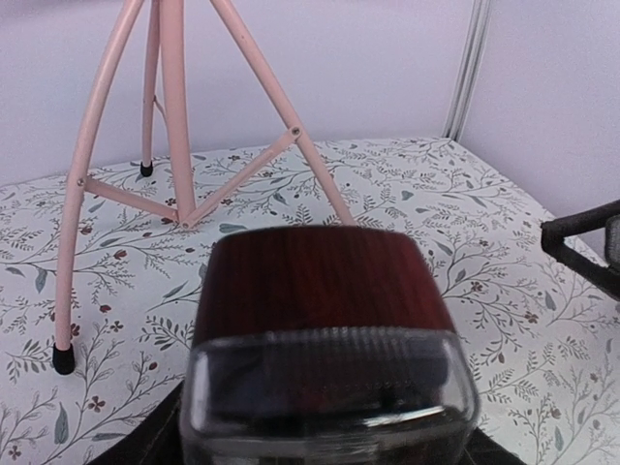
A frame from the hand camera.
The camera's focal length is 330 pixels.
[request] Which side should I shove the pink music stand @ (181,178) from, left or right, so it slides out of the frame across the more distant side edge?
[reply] left
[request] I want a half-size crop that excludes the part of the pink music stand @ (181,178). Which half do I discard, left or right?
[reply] left
